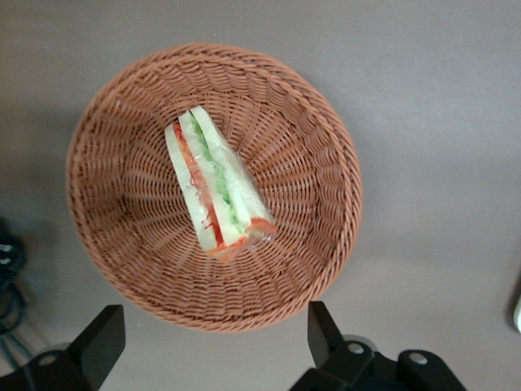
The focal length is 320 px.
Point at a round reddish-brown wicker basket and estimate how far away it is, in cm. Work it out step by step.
Pixel: (326, 162)
Edge pixels: (109, 82), (321, 294)
Size in the image = √((321 − 109)² + (294 − 82)²) = 300 px
Real size ≈ 28.8 cm
Depth = focal length × real size ÷ size in the image = 320 × 28.8 ÷ 300 = 30.7 cm
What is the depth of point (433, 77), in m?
0.318
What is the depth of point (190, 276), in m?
0.383
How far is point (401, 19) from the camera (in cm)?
30.5
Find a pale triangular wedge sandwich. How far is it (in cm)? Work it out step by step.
Pixel: (212, 181)
Edge pixels: (184, 198), (245, 167)
Size in the image = √((245 − 184)² + (198 − 167)²) = 68 px
Real size ≈ 6.0 cm
Depth = focal length × real size ÷ size in the image = 320 × 6.0 ÷ 68 = 28.2 cm
